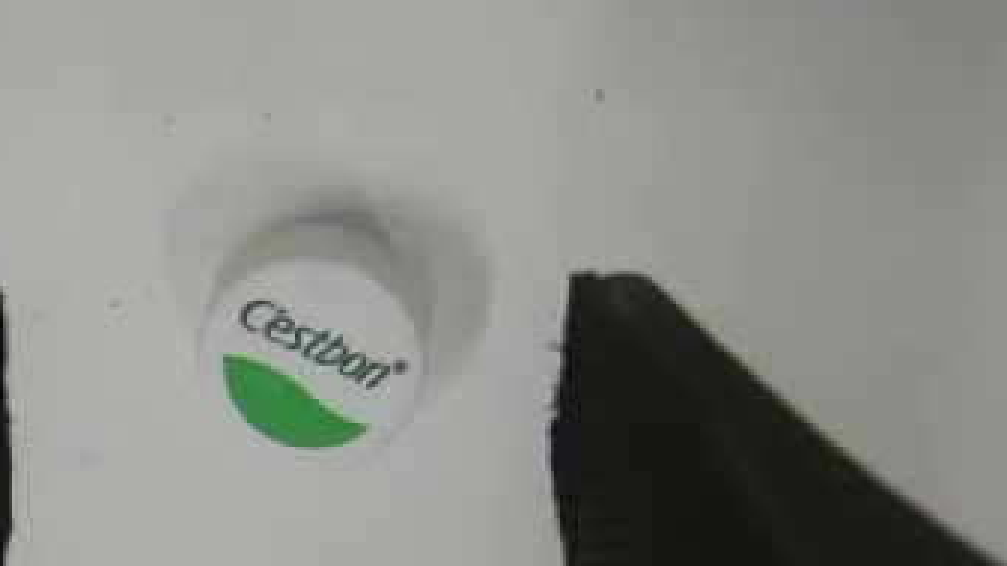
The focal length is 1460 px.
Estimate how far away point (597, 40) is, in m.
0.188
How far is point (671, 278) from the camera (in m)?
0.194
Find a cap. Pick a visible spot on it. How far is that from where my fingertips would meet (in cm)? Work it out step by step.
Where the fingertips would meet: at (288, 389), depth ≈ 12.1 cm
Cap: at (314, 364), depth ≈ 15.6 cm
Forward = object depth − fingertip depth = 15.6 − 12.1 = 3.5 cm
Right of the fingertips ≈ 0.2 cm
Down from the fingertips ≈ 0.5 cm
Straight-line distance = √(forward² + right² + down²) = √(3.5² + 0.2² + 0.5²) = 3.5 cm
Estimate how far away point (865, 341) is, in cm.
19.4
